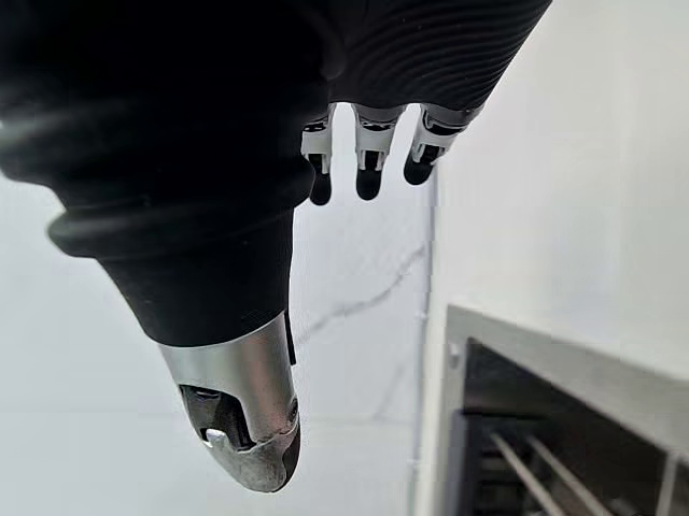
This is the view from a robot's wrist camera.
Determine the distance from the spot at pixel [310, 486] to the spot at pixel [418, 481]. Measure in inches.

6.0 inches.

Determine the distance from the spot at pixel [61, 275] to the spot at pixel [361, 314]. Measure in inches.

16.9 inches.

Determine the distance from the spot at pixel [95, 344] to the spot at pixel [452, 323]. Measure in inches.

19.1 inches.

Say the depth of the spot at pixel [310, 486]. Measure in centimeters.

47.1 centimeters.

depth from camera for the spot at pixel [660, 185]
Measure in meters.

0.106 meters.

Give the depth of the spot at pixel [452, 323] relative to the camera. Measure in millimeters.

318 millimeters.

